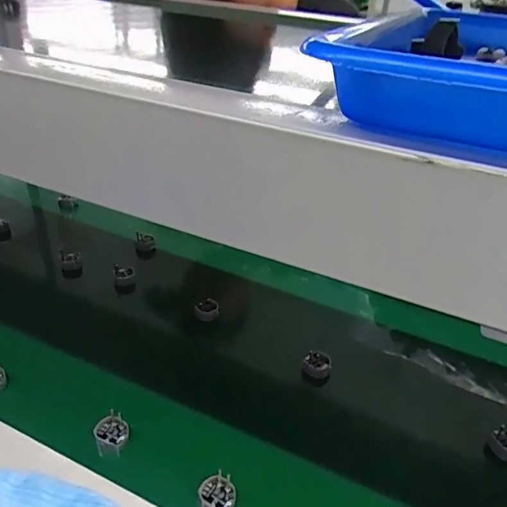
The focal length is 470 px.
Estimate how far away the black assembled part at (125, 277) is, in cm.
60.1
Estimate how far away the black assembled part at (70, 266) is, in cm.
62.7
